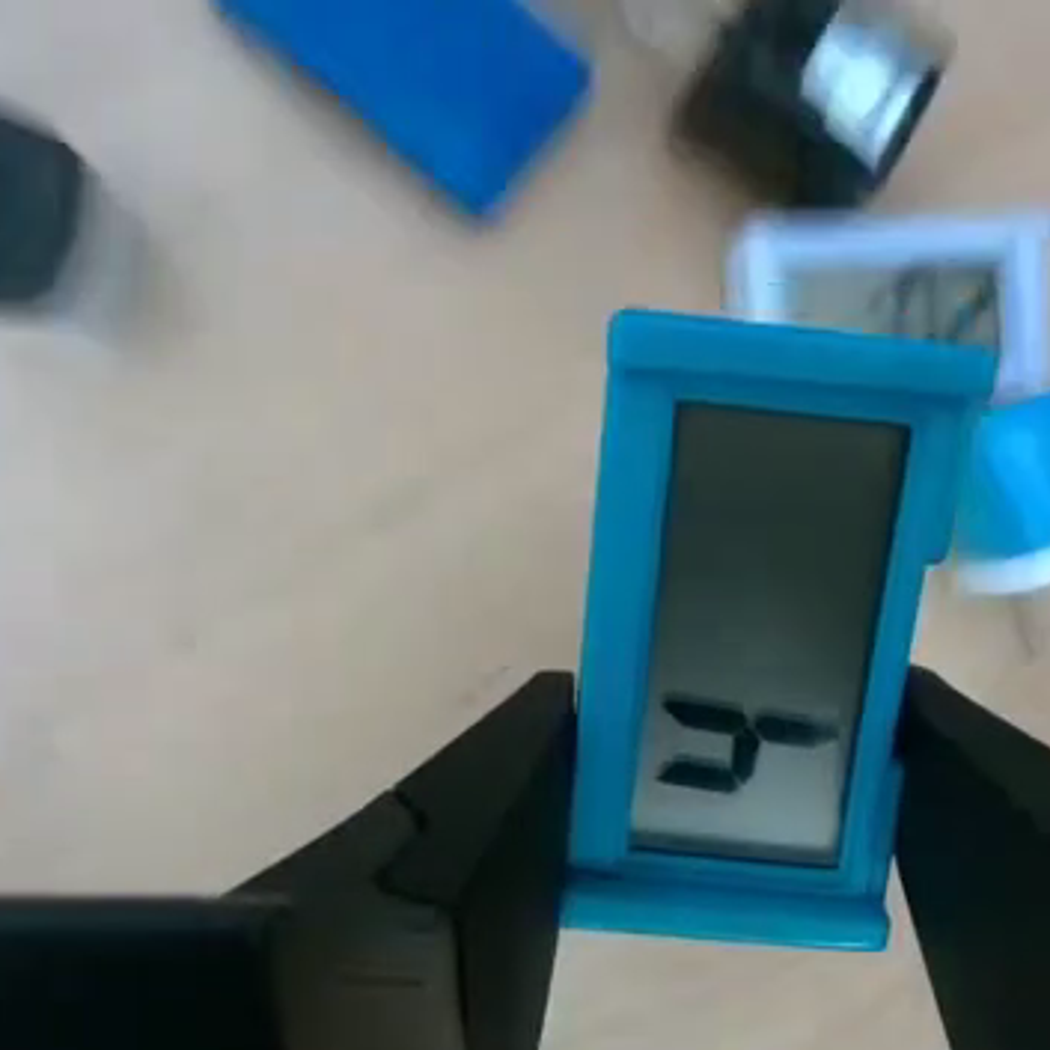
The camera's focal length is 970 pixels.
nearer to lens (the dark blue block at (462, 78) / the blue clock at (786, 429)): the blue clock
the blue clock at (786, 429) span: 5.8 cm
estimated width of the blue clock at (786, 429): 3.0 cm
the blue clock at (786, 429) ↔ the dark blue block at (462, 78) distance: 12.5 cm
